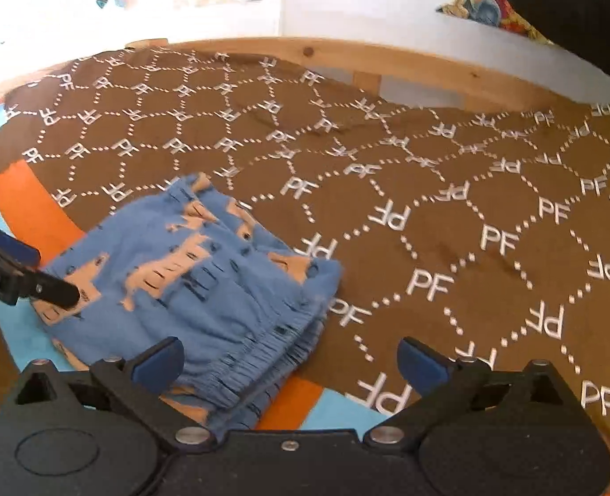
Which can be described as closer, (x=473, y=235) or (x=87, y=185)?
(x=473, y=235)

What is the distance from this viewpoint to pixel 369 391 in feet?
0.560

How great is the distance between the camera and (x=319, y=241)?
292mm

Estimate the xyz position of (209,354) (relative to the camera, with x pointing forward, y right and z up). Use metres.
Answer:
(0.164, -0.050, -0.056)

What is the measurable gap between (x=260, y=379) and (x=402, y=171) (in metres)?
0.252

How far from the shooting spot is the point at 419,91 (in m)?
0.477

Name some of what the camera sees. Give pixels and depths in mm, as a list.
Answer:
- wooden bed rail (375,61): 478 mm
- pants (202,291): 195 mm

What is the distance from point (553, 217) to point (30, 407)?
1.108ft

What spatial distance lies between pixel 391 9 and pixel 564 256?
1.669 feet

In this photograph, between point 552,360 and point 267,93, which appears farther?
point 267,93

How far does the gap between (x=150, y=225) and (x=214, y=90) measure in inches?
13.42

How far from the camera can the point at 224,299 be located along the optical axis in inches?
7.49

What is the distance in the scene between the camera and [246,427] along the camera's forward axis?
14.7 cm

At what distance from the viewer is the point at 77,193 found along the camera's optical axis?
32.6cm

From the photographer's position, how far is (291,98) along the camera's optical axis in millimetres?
485

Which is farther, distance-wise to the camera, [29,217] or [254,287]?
[29,217]

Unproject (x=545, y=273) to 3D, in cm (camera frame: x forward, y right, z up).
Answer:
(20.6, 18.6, -1.8)

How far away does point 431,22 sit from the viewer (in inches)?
17.76
